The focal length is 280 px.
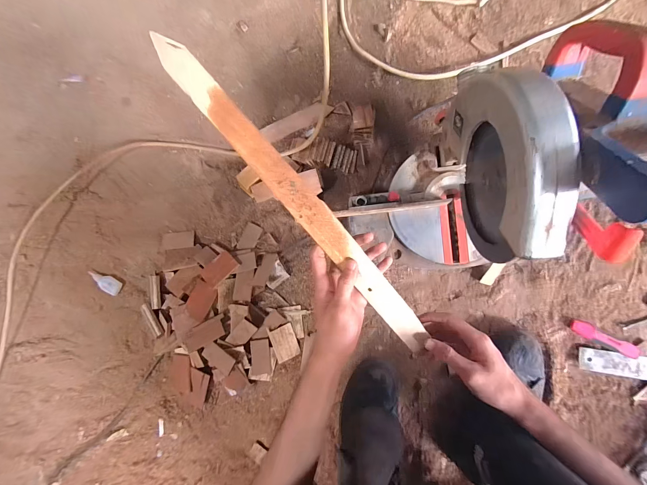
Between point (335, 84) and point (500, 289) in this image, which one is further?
point (335, 84)

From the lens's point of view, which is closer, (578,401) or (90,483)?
(578,401)

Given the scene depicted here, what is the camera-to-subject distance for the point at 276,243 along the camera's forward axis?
1.990 feet

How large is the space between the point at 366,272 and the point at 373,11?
58.1cm

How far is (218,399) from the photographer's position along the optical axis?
609 mm

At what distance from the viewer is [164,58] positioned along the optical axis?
26.2 centimetres

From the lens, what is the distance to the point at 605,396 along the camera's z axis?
0.50 m

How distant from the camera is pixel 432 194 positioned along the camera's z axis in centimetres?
50.7

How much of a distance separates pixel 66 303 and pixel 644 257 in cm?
119.9

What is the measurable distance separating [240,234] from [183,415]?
16.28 inches

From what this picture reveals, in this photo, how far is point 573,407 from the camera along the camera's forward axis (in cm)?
50.9

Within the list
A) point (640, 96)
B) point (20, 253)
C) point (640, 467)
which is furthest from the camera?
point (20, 253)

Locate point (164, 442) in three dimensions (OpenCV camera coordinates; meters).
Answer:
(-0.348, 0.436, 0.610)

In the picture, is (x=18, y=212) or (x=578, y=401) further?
(x=18, y=212)

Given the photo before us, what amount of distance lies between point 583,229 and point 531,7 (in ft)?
1.82

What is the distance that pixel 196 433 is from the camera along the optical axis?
608mm

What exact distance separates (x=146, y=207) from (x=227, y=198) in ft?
0.63

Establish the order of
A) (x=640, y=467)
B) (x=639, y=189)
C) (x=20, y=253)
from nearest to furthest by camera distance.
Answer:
(x=639, y=189), (x=640, y=467), (x=20, y=253)

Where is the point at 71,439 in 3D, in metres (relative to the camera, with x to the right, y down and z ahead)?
(-0.590, 0.460, 0.653)

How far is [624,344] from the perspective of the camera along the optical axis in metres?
0.48

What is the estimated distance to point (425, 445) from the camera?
52.8cm

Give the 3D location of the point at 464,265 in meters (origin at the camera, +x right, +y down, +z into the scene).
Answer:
(0.257, 0.042, 0.509)

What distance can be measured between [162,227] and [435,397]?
692mm
